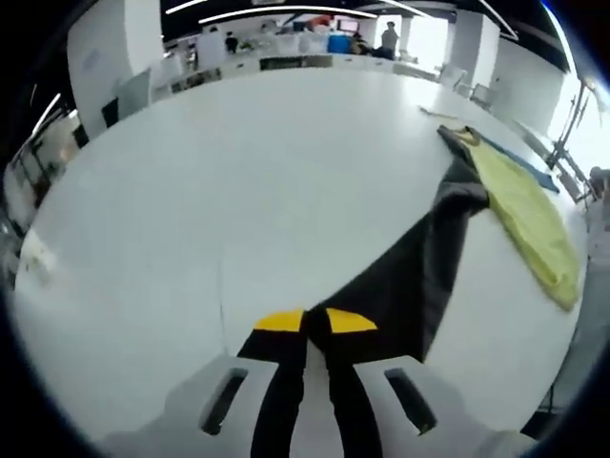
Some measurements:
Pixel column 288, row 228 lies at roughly 6.5 in from the camera.
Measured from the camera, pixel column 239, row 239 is 6.2 in away.
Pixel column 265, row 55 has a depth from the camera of 60.4 in.
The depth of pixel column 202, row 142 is 10.5 in.
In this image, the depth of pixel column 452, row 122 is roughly 14.9 in.
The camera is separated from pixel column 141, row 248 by 5.8 in.
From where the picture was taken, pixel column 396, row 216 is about 6.9 in away.
